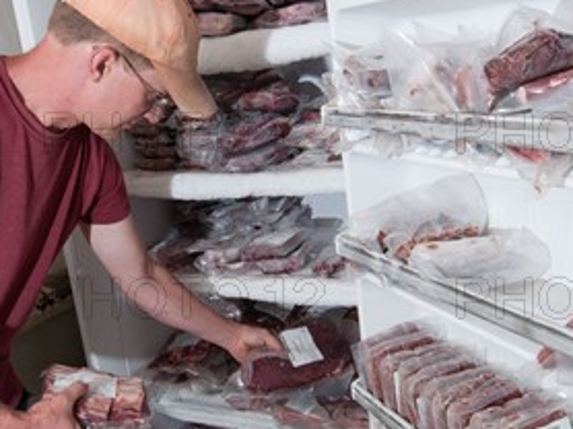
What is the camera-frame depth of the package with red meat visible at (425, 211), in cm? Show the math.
Edges: (349, 237), (484, 196)
Physical size parallel to the image plane ≈ 26.4 cm
Apparent size = sqrt((484 - 349)^2 + (237 - 196)^2) = 141 px
Focal length ≈ 680 px
Distance = focal length * physical size / apparent size = 680 * 26.4 / 141 = 127.3 cm
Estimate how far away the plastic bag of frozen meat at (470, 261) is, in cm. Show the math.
Edges: (411, 268), (544, 243)
Physical size parallel to the image plane ≈ 22.3 cm
Apparent size = sqrt((544 - 411)^2 + (268 - 243)^2) = 135 px
Distance = focal length * physical size / apparent size = 680 * 22.3 / 135 = 112.3 cm
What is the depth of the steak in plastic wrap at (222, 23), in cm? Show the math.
Edges: (197, 25), (248, 22)
Physical size parallel to the image plane ≈ 11.3 cm
Apparent size = sqrt((248 - 197)^2 + (25 - 22)^2) = 51 px
Distance = focal length * physical size / apparent size = 680 * 11.3 / 51 = 150.7 cm
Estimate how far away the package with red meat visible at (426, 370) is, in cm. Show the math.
Edges: (396, 411), (463, 348)
Physical size parallel to the image plane ≈ 17.5 cm
Apparent size = sqrt((463 - 396)^2 + (411 - 348)^2) = 92 px
Distance = focal length * physical size / apparent size = 680 * 17.5 / 92 = 129.3 cm
